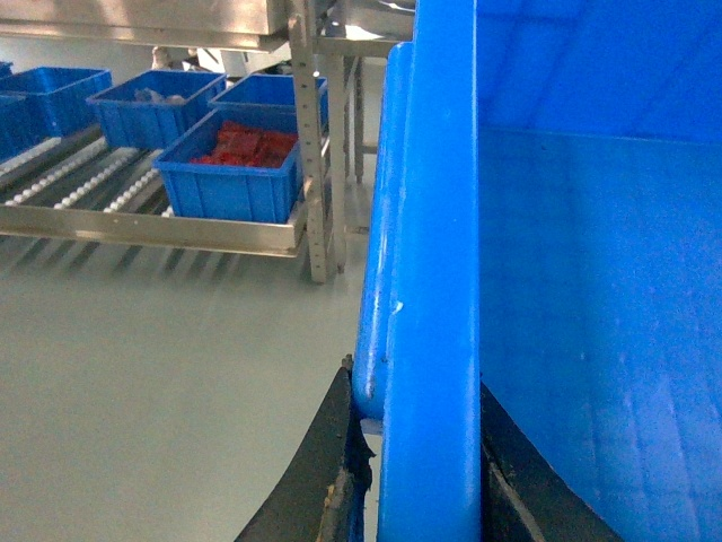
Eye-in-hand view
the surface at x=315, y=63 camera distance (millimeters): 1034
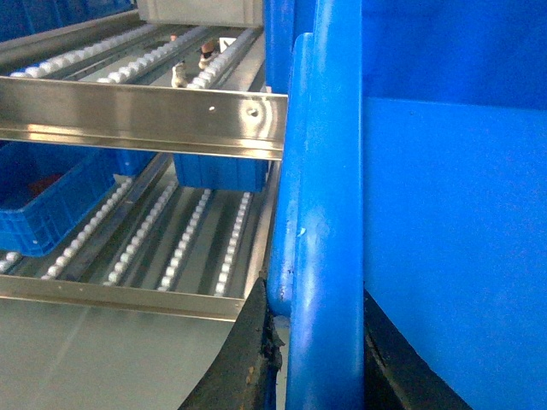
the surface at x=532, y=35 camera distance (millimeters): 248
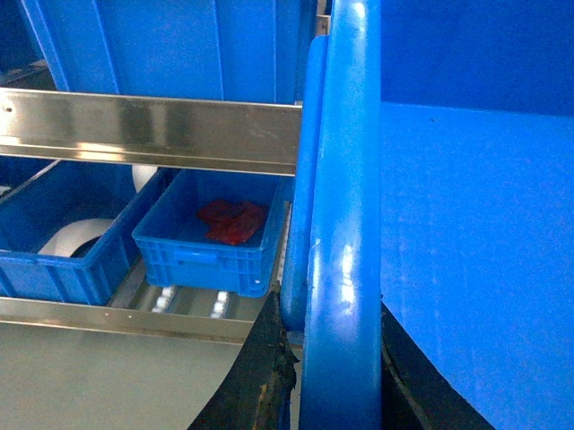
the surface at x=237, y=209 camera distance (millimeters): 1171
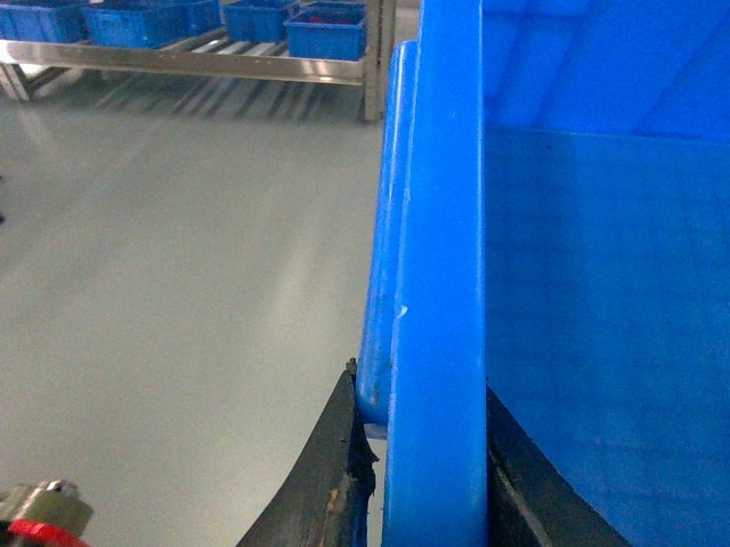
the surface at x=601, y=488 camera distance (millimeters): 216
